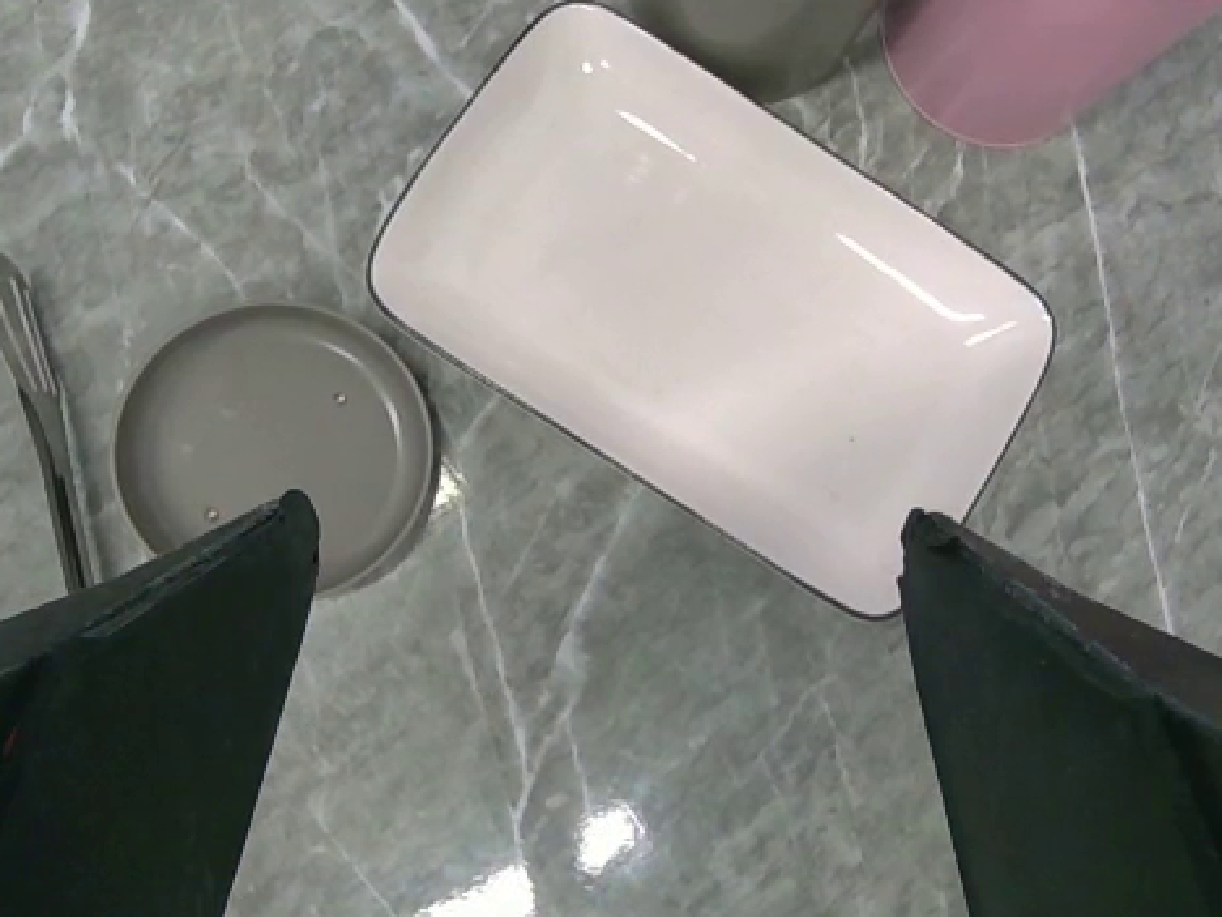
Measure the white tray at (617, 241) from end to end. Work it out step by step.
Real size: about 25.1 cm
Edges: (450, 132), (984, 479)
Size in the image = sqrt((984 - 450)^2 + (479 - 132)^2) = 637 px
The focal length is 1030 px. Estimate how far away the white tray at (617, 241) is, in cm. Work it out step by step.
Depth = focal length * real size / size in the image = 1030 * 25.1 / 637 = 40.6 cm
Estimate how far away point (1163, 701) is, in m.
0.079
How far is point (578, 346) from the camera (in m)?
0.407
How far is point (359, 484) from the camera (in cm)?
39.8
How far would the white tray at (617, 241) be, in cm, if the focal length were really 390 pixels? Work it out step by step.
Depth = focal length * real size / size in the image = 390 * 25.1 / 637 = 15.4 cm
